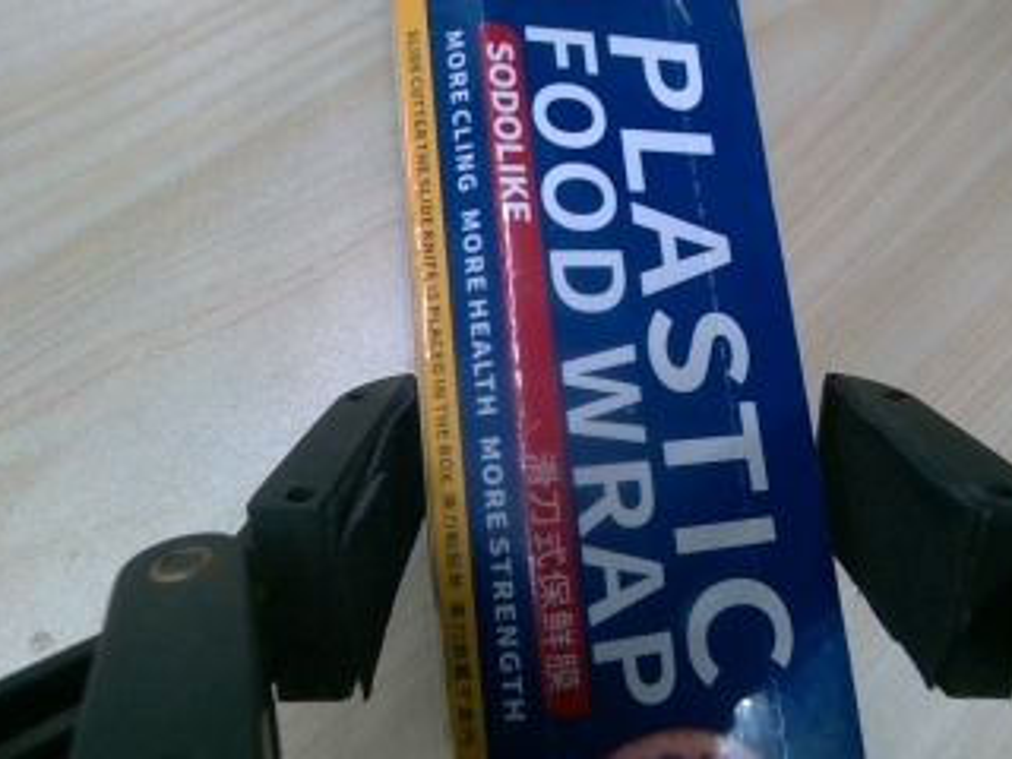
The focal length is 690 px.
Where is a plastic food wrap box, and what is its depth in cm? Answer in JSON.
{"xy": [640, 615], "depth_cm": 7.7}
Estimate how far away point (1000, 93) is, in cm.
17.3
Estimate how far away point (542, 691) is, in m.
0.074
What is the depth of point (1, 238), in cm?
12.6
